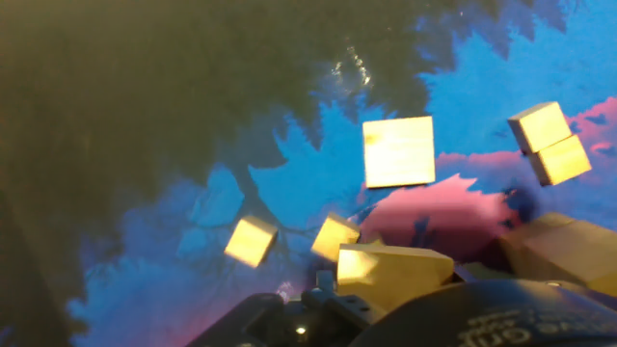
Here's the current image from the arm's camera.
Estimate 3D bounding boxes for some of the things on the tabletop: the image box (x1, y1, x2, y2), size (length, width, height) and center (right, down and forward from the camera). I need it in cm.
wooden block: [311, 213, 360, 261]; [3.4, 3.0, 3.0]; [2.3, 5.3, 36.8] cm
wooden block: [225, 216, 278, 268]; [3.4, 3.2, 3.0]; [-4.7, 5.7, 37.5] cm

